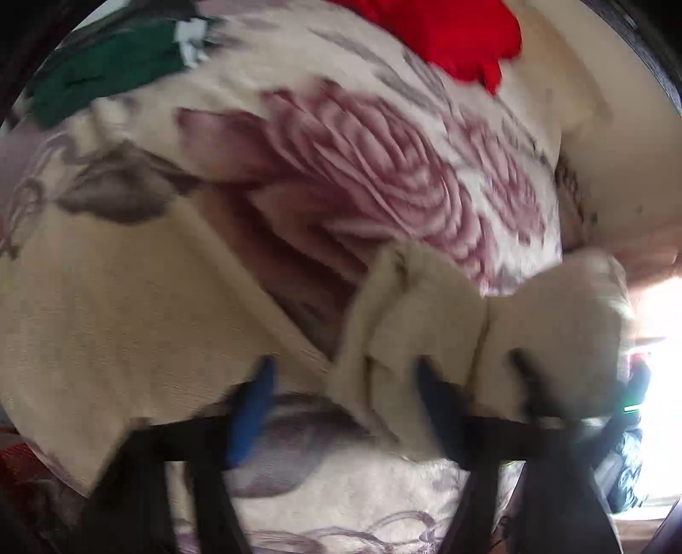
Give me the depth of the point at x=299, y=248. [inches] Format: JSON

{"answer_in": 10.3}

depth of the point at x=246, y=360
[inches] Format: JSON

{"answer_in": 8.2}

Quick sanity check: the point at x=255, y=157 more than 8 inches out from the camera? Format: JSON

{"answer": true}

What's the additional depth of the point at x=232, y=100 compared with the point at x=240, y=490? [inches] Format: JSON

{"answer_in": 2.5}

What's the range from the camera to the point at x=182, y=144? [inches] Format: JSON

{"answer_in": 8.4}

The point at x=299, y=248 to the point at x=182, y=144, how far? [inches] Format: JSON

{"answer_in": 7.2}

